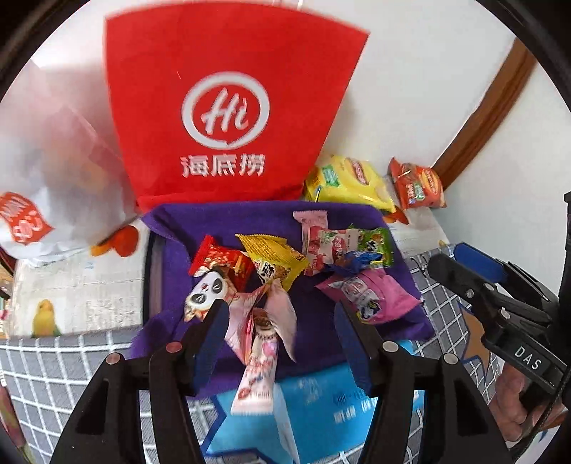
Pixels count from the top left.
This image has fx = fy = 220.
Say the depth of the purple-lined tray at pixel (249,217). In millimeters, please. Close to 283 mm.
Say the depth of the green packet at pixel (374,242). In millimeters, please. Close to 268 mm.
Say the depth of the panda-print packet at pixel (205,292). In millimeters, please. Close to 183 mm.
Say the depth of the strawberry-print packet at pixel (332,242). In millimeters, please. Close to 267 mm.
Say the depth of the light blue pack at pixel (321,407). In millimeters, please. Close to 147 mm.
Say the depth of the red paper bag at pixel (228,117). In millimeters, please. Close to 179 mm.
